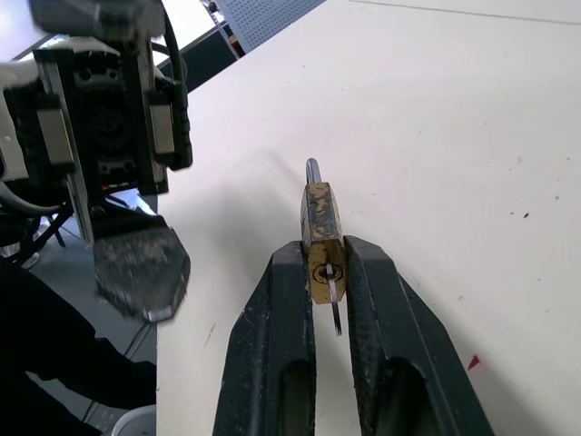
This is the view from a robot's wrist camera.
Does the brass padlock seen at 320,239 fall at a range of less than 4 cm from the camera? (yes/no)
no
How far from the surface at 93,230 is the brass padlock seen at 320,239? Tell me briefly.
Estimated: 10.0 cm.
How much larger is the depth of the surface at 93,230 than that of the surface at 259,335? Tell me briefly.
Approximately 7.6 cm.
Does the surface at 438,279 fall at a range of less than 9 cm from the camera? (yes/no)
no
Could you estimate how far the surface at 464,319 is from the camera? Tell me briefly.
15.3 cm from the camera.
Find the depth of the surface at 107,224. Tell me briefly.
It's roughly 14.2 cm from the lens.
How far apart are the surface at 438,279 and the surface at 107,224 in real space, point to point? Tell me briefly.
15.0 cm or so.
